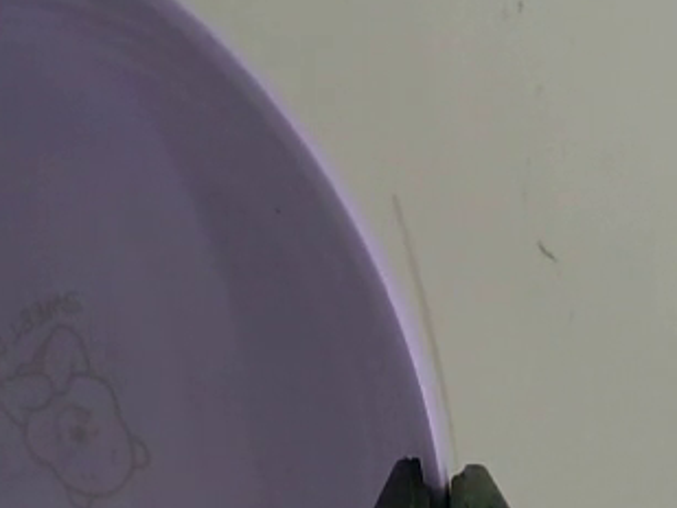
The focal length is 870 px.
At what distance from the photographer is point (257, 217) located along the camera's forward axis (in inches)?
7.06

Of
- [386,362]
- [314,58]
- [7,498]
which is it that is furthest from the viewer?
[314,58]

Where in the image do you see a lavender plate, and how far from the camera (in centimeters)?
[25, 263], 19.6 centimeters

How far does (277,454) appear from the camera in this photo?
0.602 feet

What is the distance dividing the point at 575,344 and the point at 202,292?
27.8 centimetres

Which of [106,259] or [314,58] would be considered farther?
[314,58]

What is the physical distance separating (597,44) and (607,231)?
8.4 centimetres

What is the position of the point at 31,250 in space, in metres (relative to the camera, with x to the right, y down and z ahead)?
(-0.065, 0.000, 0.195)

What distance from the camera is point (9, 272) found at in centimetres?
19.7

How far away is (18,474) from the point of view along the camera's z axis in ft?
0.665

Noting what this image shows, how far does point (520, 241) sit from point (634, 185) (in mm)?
61

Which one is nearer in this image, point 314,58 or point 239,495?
point 239,495

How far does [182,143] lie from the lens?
0.595 feet

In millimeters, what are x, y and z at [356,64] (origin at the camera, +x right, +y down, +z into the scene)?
(10, -89, 424)

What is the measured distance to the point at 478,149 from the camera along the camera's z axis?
413mm

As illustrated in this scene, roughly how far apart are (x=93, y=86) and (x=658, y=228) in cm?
28.5

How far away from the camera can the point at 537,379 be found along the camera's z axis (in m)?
0.432

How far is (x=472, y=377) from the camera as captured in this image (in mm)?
445
